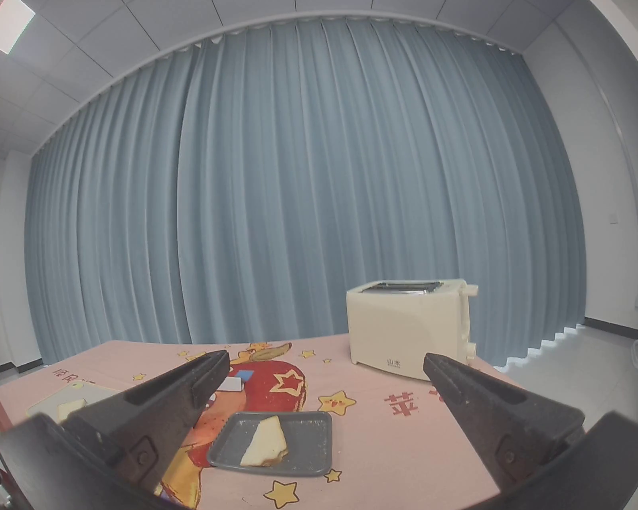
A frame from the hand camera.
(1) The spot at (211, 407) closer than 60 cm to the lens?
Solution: yes
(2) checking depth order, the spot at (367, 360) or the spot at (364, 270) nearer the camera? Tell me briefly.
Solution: The spot at (367, 360) is nearer the lens.
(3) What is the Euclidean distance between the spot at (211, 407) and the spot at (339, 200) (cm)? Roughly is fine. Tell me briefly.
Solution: Roughly 100 cm in a straight line.
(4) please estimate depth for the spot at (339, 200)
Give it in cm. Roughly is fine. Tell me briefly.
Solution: About 107 cm.
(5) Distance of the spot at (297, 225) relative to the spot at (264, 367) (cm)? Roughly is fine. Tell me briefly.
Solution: About 76 cm, straight-line.
